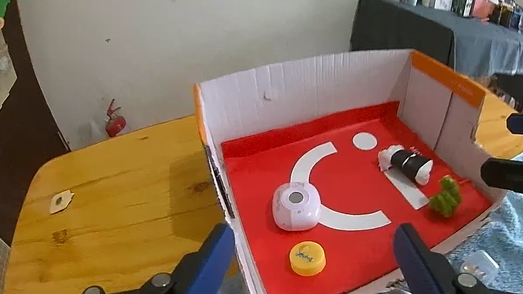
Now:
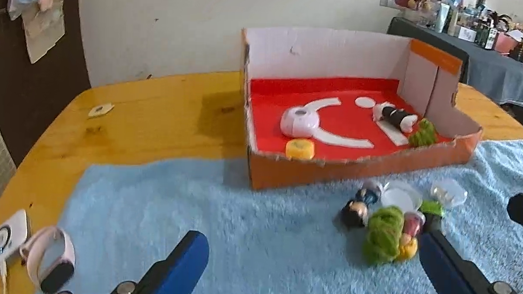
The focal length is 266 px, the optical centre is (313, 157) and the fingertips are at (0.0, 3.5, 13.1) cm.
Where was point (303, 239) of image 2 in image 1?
out of view
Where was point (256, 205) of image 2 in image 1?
out of view
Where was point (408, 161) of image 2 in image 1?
[435, 247]
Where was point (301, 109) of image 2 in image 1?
[295, 188]
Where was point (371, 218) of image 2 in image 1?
out of view
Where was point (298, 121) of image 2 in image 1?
[297, 214]
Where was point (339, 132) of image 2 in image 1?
[347, 207]
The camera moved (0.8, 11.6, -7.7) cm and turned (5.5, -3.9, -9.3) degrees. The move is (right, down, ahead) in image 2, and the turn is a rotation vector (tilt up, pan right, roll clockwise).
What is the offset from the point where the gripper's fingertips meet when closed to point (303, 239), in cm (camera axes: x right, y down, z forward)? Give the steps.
In image 1: out of view, so can't triangulate
Depth ≈ 21.5 cm
Right of the camera ≈ -0.8 cm
Down from the camera ≈ 6.9 cm
Offset = (right, down, depth) - fingertips = (-0.8, 6.9, 21.5) - (0.0, 3.5, 13.1) = (-0.8, 3.4, 8.4) cm
Is that point where the fingertips would close? no
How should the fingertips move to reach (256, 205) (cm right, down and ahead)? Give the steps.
In image 1: out of view, so can't triangulate
Depth ≈ 23.9 cm
Right of the camera = (x - centre x) · depth / focal length = (256 - 313) · 23.9 / 266 = -5.1 cm
Down from the camera = (y - centre y) · depth / focal length = (205 - 157) · 23.9 / 266 = 4.3 cm
Offset = (right, down, depth) - fingertips = (-5.1, 4.3, 23.9) - (0.0, 3.5, 13.1) = (-5.1, 0.8, 10.8) cm
Is that point where the fingertips would close? no
